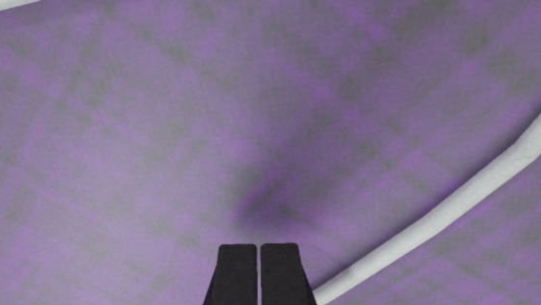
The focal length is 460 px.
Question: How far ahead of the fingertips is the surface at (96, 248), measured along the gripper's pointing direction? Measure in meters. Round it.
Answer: approx. 0.01 m

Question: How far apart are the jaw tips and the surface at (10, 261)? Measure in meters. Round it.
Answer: approx. 0.06 m

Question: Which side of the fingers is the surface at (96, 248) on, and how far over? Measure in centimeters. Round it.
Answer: left by 4 cm

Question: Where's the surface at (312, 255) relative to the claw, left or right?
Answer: right

